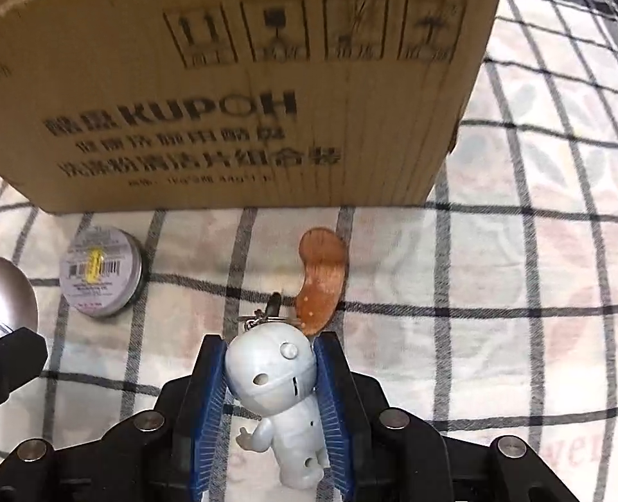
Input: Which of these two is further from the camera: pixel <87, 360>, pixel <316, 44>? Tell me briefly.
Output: Pixel <87, 360>, I'd say.
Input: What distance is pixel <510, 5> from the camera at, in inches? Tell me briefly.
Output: Approximately 10.6 in.
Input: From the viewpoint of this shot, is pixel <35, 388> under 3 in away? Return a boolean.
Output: false
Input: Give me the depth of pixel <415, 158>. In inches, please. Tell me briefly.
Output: 6.2 in or so.
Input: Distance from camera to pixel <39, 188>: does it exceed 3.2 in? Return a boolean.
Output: true
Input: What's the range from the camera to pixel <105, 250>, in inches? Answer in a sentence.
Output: It's 7.4 in away.
